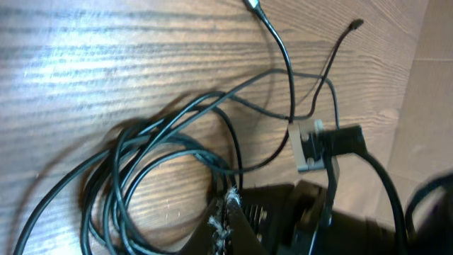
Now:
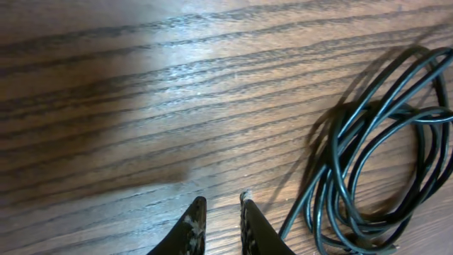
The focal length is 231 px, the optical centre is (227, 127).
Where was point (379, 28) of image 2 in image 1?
[198, 39]
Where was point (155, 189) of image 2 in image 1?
out of view
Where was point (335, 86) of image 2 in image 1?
[165, 78]
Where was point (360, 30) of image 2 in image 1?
[182, 38]
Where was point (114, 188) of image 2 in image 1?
out of view
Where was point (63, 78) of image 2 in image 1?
out of view
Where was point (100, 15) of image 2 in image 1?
out of view
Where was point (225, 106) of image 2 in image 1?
[56, 87]
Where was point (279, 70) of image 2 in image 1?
[109, 62]
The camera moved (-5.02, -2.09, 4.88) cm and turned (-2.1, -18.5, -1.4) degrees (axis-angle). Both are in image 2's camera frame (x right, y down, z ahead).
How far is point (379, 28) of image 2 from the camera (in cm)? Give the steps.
Match in image 1: (198, 39)
Lens distortion: small
Without the rotation = (198, 39) rotated by (2.1, 18.5, 1.4) degrees = (276, 28)
Disparity in x = 276 - 379 = -103 px
Pixels from centre = 276 - 227 = 49 px
Depth = (focal length * move right - pixels from centre * move ahead) / disparity = (231 * (-5.02) - 49 * 4.88) / (-103) = (-1159.62 - 239.12) / (-103) = -1398.74 / (-103) = 13.6 cm
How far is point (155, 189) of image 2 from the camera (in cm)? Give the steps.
Match in image 1: out of view, so can't triangulate
Depth by eye ~ 10.2 cm
